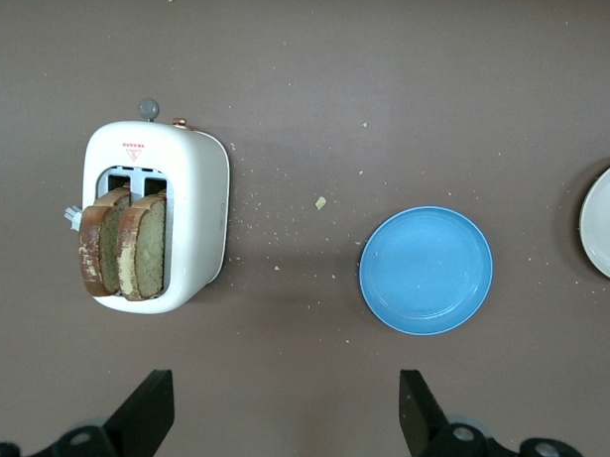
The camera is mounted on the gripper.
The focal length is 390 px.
depth from camera for pixel (361, 310)
Answer in a sentence. -> In camera coordinates, pixel (361, 310) has a depth of 603 mm.
Depth estimate for pixel (460, 16), please. Answer in a sentence. -> Pixel (460, 16) is at a depth of 535 mm.
Please report the distance between the lens and pixel (44, 223). Answer in a sentence. -> In camera coordinates, pixel (44, 223) has a depth of 605 mm.
Please compute the straight-line distance between pixel (392, 296) and pixel (44, 223). Answer in a sentence. -> Taking depth into account, pixel (392, 296) and pixel (44, 223) are 556 mm apart.
What's the distance between pixel (305, 347) and pixel (460, 16)? Tell me briefly. -> Straight-line distance, pixel (305, 347) to pixel (460, 16): 543 mm.
Tell me the distance from the viewpoint to pixel (392, 296). Answer in a sentence. -> From where the picture was taken, pixel (392, 296) is about 591 mm away.
What's the depth of pixel (555, 45) in this frame? Answer in a sentence. -> The estimated depth of pixel (555, 45) from the camera is 535 mm.
